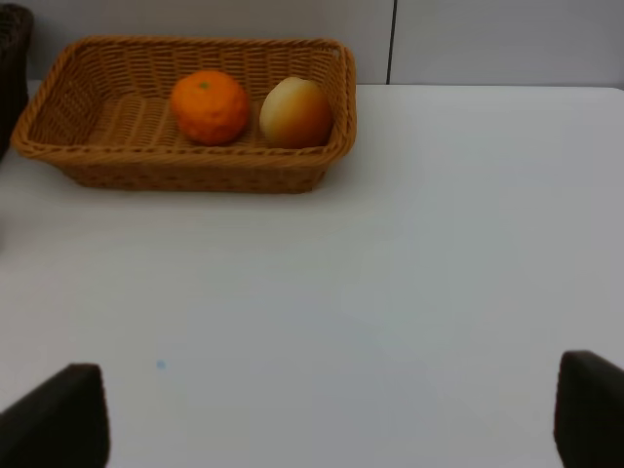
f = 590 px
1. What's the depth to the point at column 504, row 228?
52.5 cm
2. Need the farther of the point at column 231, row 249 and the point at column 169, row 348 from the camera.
the point at column 231, row 249
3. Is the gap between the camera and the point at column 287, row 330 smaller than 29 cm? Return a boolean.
false
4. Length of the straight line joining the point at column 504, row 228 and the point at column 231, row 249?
24.2 cm
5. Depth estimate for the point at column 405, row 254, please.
50.4 cm
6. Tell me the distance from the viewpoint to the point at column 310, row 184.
54.3 cm
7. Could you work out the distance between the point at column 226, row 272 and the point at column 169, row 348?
8.3 cm
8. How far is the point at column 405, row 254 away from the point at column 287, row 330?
12.5 cm
